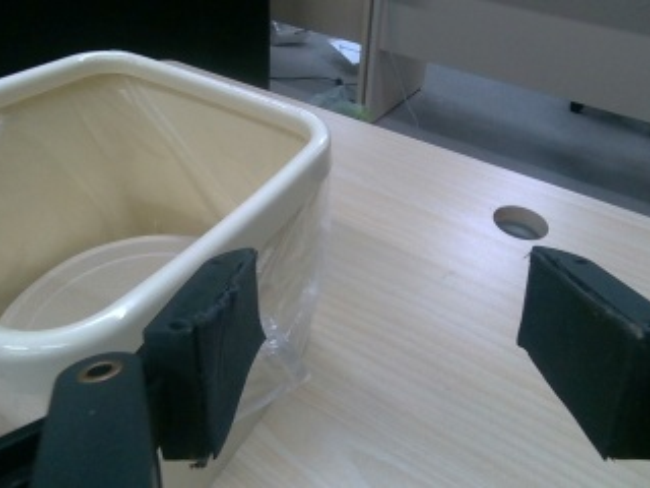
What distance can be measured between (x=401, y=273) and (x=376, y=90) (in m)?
1.420

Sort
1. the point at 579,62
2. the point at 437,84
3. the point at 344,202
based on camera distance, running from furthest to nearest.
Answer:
the point at 437,84
the point at 579,62
the point at 344,202

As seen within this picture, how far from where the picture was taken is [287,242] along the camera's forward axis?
18.6cm

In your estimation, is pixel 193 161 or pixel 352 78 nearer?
pixel 193 161

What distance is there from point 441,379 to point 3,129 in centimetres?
27.1

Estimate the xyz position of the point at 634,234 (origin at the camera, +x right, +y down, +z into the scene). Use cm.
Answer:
(28.2, -0.8, 38.4)

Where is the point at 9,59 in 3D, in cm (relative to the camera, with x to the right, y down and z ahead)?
(-58.1, -34.0, 84.5)

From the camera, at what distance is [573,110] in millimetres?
1871

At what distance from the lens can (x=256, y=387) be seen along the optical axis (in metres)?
0.177

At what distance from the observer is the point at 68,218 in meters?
0.261

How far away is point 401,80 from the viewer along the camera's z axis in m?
1.748

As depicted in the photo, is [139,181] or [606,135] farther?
[606,135]

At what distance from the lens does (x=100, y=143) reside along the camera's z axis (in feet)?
0.860

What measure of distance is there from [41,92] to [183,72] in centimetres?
6.8

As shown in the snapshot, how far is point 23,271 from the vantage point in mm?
248

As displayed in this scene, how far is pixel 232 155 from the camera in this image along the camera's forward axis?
9.67 inches

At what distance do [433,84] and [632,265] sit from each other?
183.4 cm

